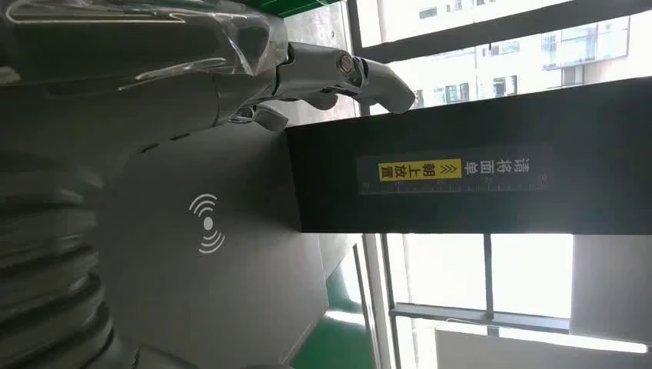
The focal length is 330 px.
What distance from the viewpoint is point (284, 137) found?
46.0 cm

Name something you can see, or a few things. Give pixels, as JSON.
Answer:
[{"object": "platform", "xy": [207, 292]}]
